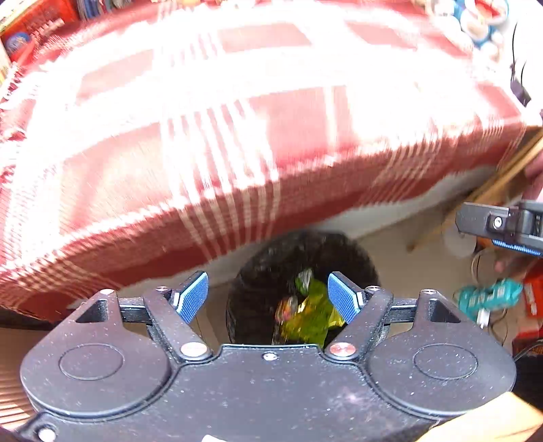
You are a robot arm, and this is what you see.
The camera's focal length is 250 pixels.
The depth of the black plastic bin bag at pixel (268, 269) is 0.479 m.
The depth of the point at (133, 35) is 0.284 m.
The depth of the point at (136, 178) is 0.192 m.
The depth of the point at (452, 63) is 0.313 m.
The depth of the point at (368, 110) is 0.235 m.
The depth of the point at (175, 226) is 0.201 m.
